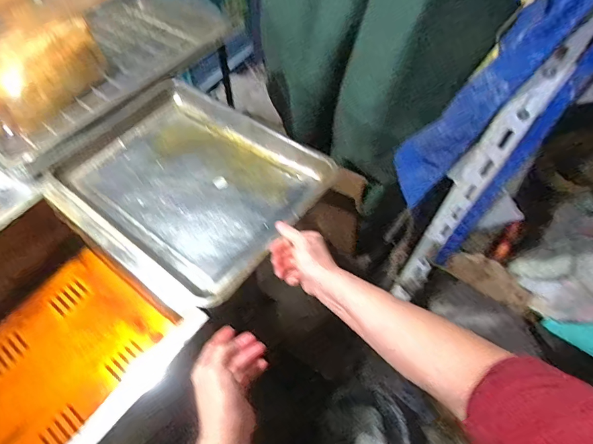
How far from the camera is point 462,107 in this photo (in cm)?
49.6

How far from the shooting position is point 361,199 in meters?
1.193

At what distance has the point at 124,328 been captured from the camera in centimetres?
66.5

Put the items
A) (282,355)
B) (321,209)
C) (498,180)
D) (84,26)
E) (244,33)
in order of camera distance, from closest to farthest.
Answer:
1. (498,180)
2. (84,26)
3. (282,355)
4. (321,209)
5. (244,33)

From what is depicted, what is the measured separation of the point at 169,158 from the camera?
0.704 m

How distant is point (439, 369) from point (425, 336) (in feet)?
0.117

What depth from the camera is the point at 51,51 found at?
2.398 feet

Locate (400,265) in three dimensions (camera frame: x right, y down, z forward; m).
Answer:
(0.209, 0.088, 0.800)

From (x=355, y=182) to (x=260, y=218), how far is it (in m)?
0.583

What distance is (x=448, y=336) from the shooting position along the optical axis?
437 millimetres

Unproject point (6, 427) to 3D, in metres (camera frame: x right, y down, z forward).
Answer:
(-0.468, 0.332, 0.577)

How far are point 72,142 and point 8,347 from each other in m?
0.391

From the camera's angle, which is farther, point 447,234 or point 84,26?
point 84,26

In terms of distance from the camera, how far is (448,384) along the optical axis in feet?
1.382

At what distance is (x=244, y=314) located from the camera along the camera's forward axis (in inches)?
44.96

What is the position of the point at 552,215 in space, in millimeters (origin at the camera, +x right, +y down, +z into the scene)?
(430, -11, 689)

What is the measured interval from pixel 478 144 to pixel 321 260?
0.241 metres

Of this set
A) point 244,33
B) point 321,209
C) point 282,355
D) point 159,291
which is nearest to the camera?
point 159,291

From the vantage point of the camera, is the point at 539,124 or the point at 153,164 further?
the point at 153,164

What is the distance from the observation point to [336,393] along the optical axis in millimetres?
1068

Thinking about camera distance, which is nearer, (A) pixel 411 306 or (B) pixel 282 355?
(A) pixel 411 306

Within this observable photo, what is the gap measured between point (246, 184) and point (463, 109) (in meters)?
0.356

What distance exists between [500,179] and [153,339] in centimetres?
58.7
